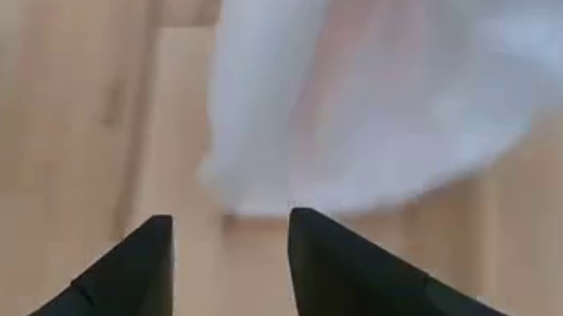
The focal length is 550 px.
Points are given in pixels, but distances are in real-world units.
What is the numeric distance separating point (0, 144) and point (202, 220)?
127 mm

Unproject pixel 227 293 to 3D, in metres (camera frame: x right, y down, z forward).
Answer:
(-0.028, 0.068, 0.275)

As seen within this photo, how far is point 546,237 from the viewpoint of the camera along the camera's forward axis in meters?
0.285

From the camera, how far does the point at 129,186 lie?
29.0 cm

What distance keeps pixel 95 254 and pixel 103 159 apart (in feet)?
0.172

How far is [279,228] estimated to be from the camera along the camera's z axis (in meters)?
0.284

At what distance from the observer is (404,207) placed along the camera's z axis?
289 mm

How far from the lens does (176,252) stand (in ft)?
0.919

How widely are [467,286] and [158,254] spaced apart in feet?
0.739

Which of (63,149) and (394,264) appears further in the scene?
(63,149)

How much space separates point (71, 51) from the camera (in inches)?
12.32

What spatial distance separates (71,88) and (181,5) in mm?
82

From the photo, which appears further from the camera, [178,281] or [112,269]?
[178,281]

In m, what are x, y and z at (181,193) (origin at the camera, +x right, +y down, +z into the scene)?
(-0.054, 0.019, 0.290)

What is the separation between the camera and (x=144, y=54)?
313mm

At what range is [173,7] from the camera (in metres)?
0.322
